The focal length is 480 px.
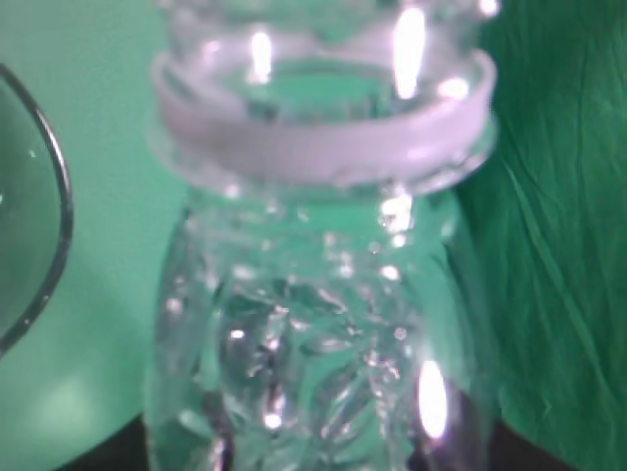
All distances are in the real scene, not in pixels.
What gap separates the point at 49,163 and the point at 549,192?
1.172 ft

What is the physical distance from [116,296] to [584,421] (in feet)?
1.153

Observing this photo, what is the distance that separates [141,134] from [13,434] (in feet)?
0.430

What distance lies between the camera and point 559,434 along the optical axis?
0.373 metres

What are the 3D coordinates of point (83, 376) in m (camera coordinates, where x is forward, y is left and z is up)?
(0.176, 0.084, -0.057)

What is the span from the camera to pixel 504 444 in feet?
0.232

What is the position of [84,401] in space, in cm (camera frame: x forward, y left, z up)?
(17.4, 8.3, -6.6)

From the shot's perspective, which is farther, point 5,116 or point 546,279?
point 546,279

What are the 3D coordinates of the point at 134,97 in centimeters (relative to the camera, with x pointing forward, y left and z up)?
(23.2, 8.7, 5.8)

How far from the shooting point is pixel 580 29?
0.388 meters

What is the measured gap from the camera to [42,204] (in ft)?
0.599

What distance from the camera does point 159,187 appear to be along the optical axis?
22.4 centimetres

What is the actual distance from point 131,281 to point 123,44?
4.65 inches

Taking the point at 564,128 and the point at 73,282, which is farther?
the point at 564,128

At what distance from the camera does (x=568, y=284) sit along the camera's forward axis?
37.9cm

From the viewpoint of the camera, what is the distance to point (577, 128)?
1.260 feet

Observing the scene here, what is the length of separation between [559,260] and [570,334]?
5.7cm

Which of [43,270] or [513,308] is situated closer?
[43,270]

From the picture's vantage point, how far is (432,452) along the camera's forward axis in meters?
0.076

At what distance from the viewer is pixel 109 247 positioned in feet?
0.643

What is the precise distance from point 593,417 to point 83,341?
359 mm
